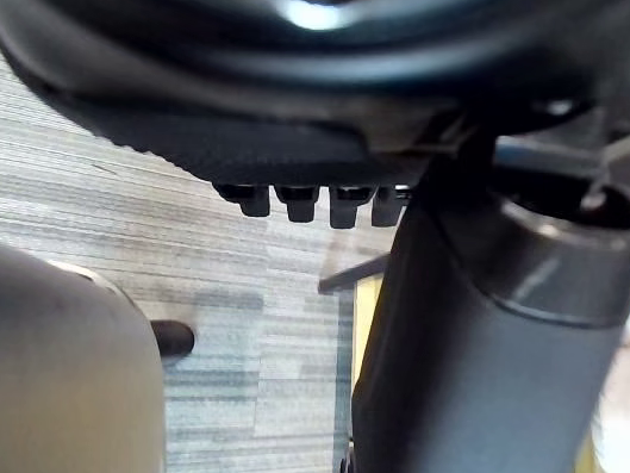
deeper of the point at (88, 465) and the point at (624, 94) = point at (88, 465)
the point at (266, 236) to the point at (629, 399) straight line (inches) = 19.1
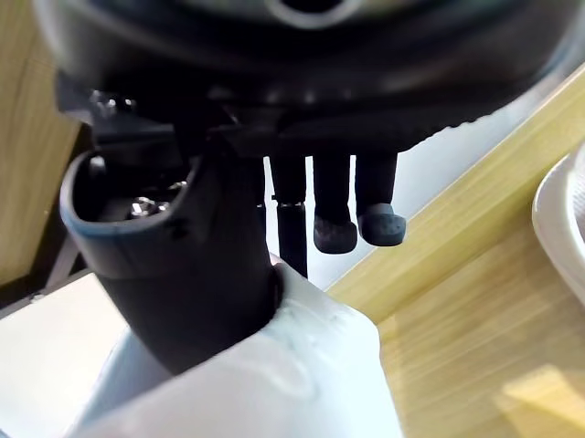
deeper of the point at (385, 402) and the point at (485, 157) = point at (485, 157)
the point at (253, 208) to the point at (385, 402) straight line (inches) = 2.3
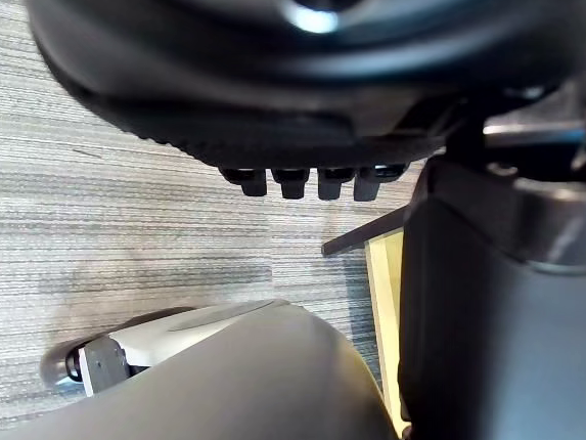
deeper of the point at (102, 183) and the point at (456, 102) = point at (102, 183)
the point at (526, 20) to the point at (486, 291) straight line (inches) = 1.3
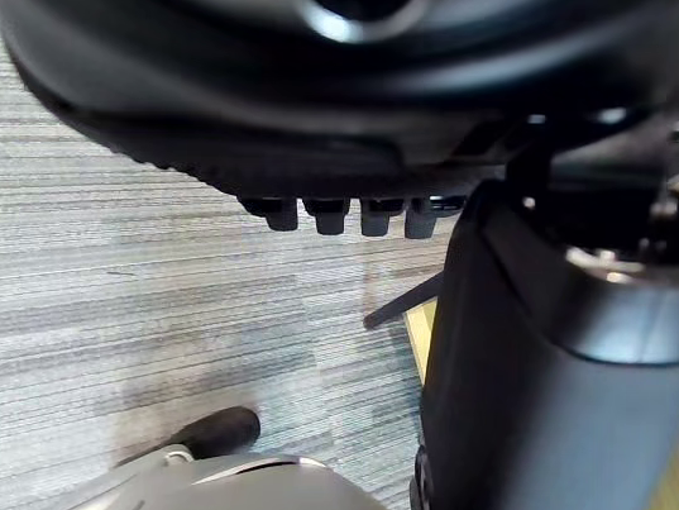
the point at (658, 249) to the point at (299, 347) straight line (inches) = 21.4
